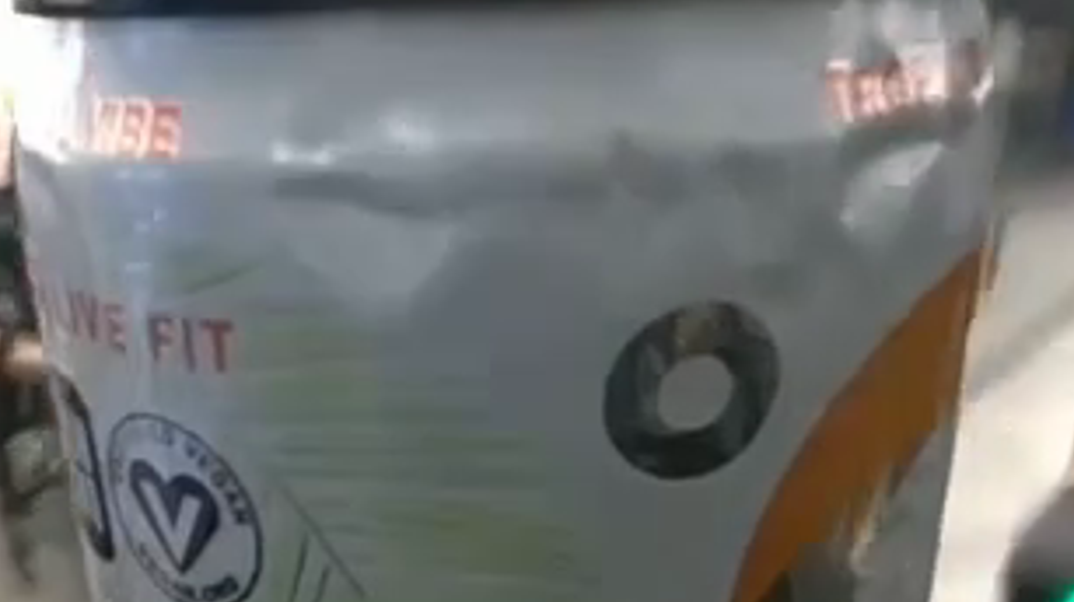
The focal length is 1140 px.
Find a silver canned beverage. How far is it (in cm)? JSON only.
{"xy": [481, 481], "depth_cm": 5.9}
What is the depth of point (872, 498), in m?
0.064
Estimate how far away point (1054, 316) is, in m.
4.637
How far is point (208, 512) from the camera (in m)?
0.063
